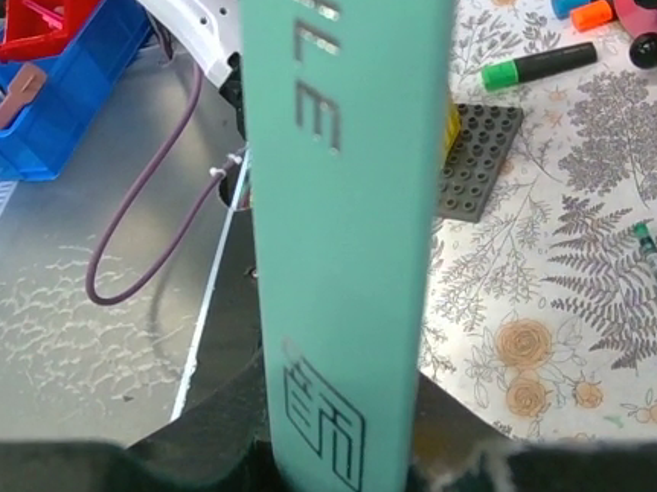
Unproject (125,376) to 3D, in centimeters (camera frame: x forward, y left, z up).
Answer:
(58.5, 17.9, -11.6)

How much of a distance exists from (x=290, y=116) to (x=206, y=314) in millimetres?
545

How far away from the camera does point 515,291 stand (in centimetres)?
49.8

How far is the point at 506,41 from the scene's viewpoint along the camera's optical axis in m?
0.673

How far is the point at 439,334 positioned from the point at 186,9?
32.2 centimetres

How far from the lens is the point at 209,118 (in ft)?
2.551

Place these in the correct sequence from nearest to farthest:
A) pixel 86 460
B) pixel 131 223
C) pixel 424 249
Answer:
pixel 86 460
pixel 424 249
pixel 131 223

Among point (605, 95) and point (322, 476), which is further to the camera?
point (605, 95)

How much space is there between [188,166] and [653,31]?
47.7cm

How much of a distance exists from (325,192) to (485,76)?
0.613 meters

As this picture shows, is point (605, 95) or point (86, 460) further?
point (605, 95)

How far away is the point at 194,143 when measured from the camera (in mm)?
757

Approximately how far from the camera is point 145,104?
0.848 metres

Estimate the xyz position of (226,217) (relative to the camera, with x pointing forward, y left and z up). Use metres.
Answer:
(0.663, 0.102, 0.029)

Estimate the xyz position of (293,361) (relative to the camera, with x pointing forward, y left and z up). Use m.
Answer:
(0.074, 0.004, -0.013)

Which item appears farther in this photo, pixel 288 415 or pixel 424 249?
pixel 288 415

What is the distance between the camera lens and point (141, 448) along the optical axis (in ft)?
0.243

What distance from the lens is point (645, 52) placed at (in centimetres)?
54.3

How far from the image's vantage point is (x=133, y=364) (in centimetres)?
59.0

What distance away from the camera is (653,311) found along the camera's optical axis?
45.2 cm

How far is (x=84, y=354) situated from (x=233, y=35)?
32.3cm

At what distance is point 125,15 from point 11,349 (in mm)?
485

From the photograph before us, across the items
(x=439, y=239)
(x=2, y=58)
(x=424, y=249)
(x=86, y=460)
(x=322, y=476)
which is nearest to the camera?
(x=86, y=460)
